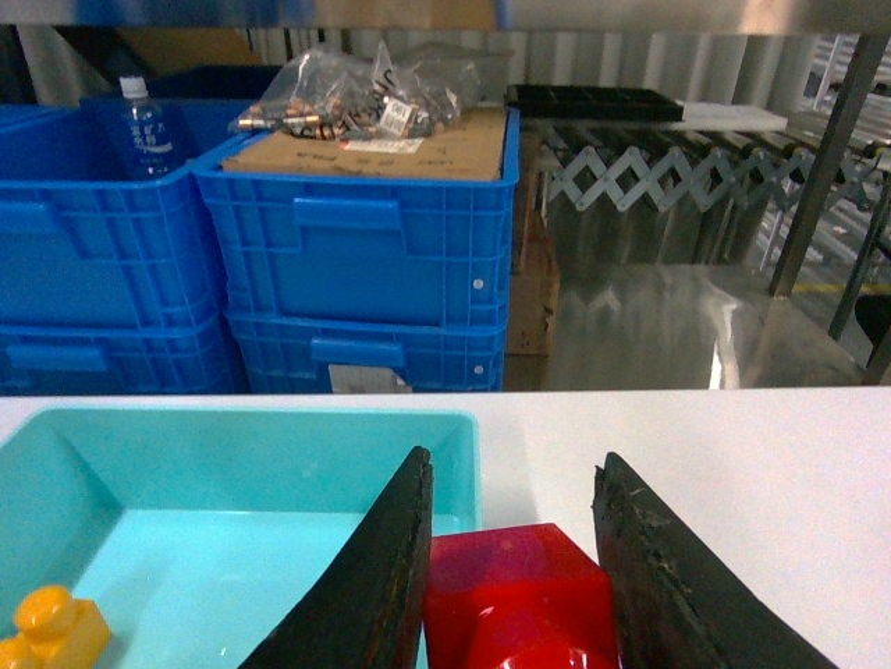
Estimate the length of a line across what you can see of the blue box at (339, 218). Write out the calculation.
Physical size ≈ 29.9 cm
Endpoints: (213, 218), (511, 218)
Apparent size = 511 - 213 = 298 px
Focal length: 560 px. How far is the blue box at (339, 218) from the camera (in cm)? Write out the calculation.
Depth = focal length * physical size / apparent size = 560 * 29.9 / 298 = 56.2 cm
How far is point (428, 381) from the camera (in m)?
0.639
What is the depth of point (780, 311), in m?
1.296
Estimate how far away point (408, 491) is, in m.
0.083
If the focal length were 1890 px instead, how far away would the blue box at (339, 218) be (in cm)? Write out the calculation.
Depth = focal length * physical size / apparent size = 1890 * 29.9 / 298 = 189.6 cm
